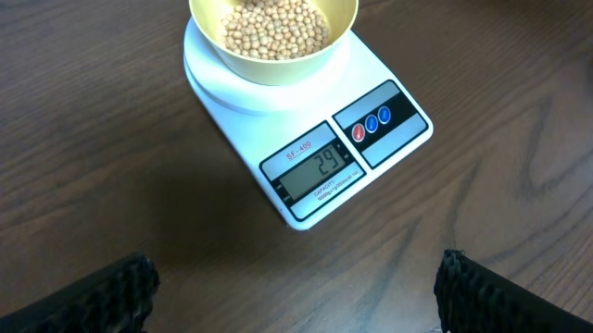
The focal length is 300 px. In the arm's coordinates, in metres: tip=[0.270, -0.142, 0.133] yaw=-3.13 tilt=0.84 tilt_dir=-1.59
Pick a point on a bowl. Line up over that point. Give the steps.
Bowl: at (264, 72)
Spot straight below the gripper: (289, 281)
Gap right in the image ≈ -0.021 m
Gap up in the image ≈ 0.134 m
Image right, in the arm's axes = (cos(yaw), sin(yaw)) = (cos(-3.13), sin(-3.13)) = (-1.000, -0.012)
Image up, in the arm's axes = (-sin(yaw), cos(yaw)) = (0.012, -1.000)
Move = gap right * image right + gap up * image up = -0.021 * (-1.000, -0.012) + 0.134 * (0.012, -1.000) = (0.023, -0.134) m
Target = tip + move = (0.270, -0.142) + (0.023, -0.134) = (0.293, -0.276) m
Distance to move = sqrt(0.023^2 + (-0.134)^2) = 0.136 m
Lined up to begin with (within 0.02 m)? 0.136 >= 0.02, so no
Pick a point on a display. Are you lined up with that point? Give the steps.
Display: at (324, 163)
Spot straight below the gripper: (289, 281)
Gap right in the image ≈ 0.025 m
Gap up in the image ≈ 0.088 m
Image right, in the arm's axes = (cos(yaw), sin(yaw)) = (cos(-3.13), sin(-3.13)) = (-1.000, -0.012)
Image up, in the arm's axes = (-sin(yaw), cos(yaw)) = (0.012, -1.000)
Move = gap right * image right + gap up * image up = 0.025 * (-1.000, -0.012) + 0.088 * (0.012, -1.000) = (-0.024, -0.088) m
Target = tip + move = (0.270, -0.142) + (-0.024, -0.088) = (0.246, -0.230) m
Distance to move = sqrt((-0.024)^2 + (-0.088)^2) = 0.091 m
Lined up (within 0.02 m)? 0.091 >= 0.02, so no
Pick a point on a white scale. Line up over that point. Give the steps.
White scale: at (320, 132)
Spot straight below the gripper: (289, 281)
Gap right in the image ≈ 0.021 m
Gap up in the image ≈ 0.113 m
Image right, in the arm's axes = (cos(yaw), sin(yaw)) = (cos(-3.13), sin(-3.13)) = (-1.000, -0.012)
Image up, in the arm's axes = (-sin(yaw), cos(yaw)) = (0.012, -1.000)
Move = gap right * image right + gap up * image up = 0.021 * (-1.000, -0.012) + 0.113 * (0.012, -1.000) = (-0.020, -0.113) m
Target = tip + move = (0.270, -0.142) + (-0.020, -0.113) = (0.250, -0.255) m
Distance to move = sqrt((-0.020)^2 + (-0.113)^2) = 0.115 m
Lined up to begin with (within 0.02 m)? 0.115 >= 0.02, so no
